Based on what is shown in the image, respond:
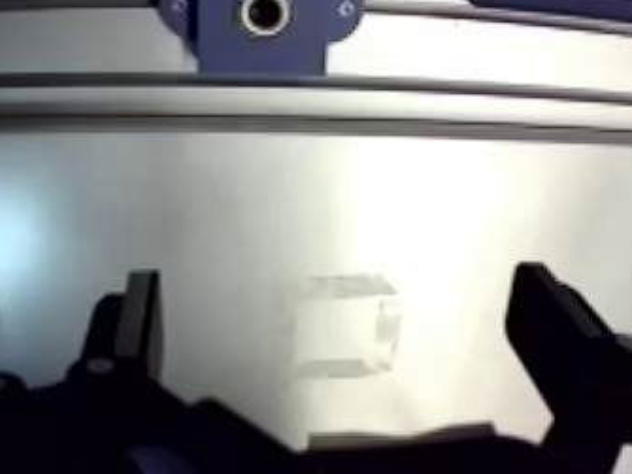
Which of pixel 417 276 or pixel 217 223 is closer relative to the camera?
pixel 217 223

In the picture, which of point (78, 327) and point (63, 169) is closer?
point (63, 169)

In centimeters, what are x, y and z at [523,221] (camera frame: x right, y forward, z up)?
(14.9, 50.6, 1.0)

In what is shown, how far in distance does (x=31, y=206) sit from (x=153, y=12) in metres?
0.15

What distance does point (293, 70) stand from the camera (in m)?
0.41

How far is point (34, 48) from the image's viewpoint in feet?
1.32

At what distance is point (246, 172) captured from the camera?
45.7 centimetres

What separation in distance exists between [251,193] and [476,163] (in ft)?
0.49

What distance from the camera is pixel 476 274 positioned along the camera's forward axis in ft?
1.73

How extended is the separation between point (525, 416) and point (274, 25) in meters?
0.42

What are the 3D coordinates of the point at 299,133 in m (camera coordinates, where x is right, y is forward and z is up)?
(-0.010, 0.449, 0.064)

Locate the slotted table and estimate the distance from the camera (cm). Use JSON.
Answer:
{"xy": [168, 218], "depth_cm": 46.7}

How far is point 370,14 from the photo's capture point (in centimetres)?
42.3

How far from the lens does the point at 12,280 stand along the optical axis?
0.48 m

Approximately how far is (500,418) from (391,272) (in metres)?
0.20

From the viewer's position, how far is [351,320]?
1.752 ft

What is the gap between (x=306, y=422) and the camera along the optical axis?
58.8 cm

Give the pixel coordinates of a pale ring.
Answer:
[265, 12]

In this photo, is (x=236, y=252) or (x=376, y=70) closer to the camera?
(x=376, y=70)
